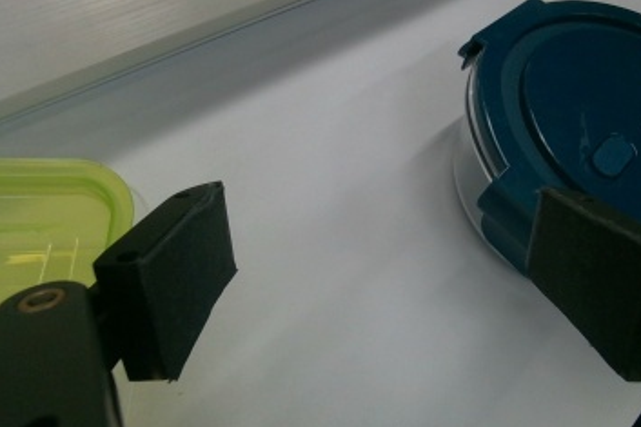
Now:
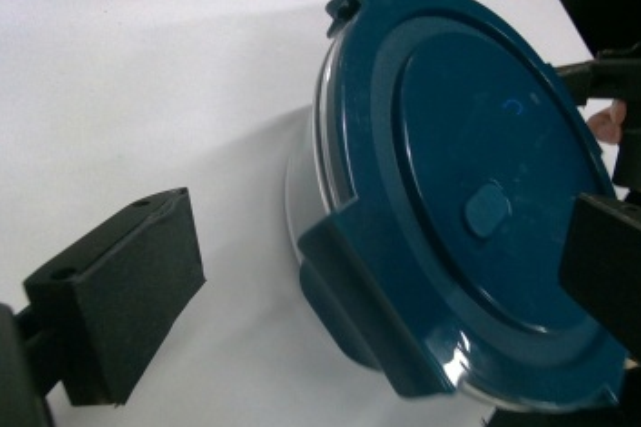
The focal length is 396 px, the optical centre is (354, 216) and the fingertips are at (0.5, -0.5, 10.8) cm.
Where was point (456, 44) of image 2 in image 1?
[566, 41]
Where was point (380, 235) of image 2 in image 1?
[529, 185]
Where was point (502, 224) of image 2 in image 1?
[629, 163]
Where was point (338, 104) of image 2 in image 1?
[483, 113]
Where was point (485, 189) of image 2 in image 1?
[609, 142]
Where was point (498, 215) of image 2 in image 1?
[624, 157]
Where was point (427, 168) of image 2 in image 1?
[555, 137]
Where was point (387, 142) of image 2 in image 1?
[522, 128]
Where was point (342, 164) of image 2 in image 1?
[494, 149]
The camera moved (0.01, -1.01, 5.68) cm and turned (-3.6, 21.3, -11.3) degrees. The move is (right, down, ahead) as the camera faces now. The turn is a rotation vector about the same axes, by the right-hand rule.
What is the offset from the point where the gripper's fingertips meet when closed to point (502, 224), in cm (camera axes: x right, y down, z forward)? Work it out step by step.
In image 1: (629, 163)
Lens distortion: small
Corrected for the turn = (629, 163) rotated by (3.6, -21.3, 11.3) degrees = (457, 181)
Disparity in x = 457 - 502 = -45 px
Pixels from centre = 457 - 354 = 103 px
Depth = (focal length * move right - pixels from centre * move ahead) / disparity = (396 * 0.01 - 103 * 5.68) / (-45) = (3.96 - 585.04) / (-45) = -581.08 / (-45) = 12.9 cm
Right of the camera = (x - centre x) * depth / focal length = (502 - 354) * 12.9 / 396 = 4.8 cm
Down from the camera = (y - centre y) * depth / focal length = (224 - 216) * 12.9 / 396 = 0.3 cm
From the fingertips = (right, down, depth) - fingertips = (4.8, 0.3, 12.9) - (0.5, -0.5, 10.8) = (4.3, 0.8, 2.1) cm
Between the fingers? no
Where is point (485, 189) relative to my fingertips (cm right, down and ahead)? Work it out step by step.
In image 1: (609, 142)
Lens distortion: small
Corrected for the turn = (609, 142) rotated by (3.6, -21.3, 11.3) degrees = (446, 160)
Disparity in x = 446 - 485 = -39 px
Pixels from centre = 446 - 354 = 92 px
Depth = (focal length * move right - pixels from centre * move ahead) / disparity = (396 * 0.01 - 92 * 5.68) / (-39) = (3.96 - 522.56) / (-39) = -518.6 / (-39) = 13.3 cm
Right of the camera = (x - centre x) * depth / focal length = (485 - 354) * 13.3 / 396 = 4.4 cm
Down from the camera = (y - centre y) * depth / focal length = (189 - 216) * 13.3 / 396 = -0.9 cm
From the fingertips = (right, down, depth) - fingertips = (4.4, -0.9, 13.3) - (0.5, -0.5, 10.8) = (3.9, -0.4, 2.5) cm
Between the fingers? no
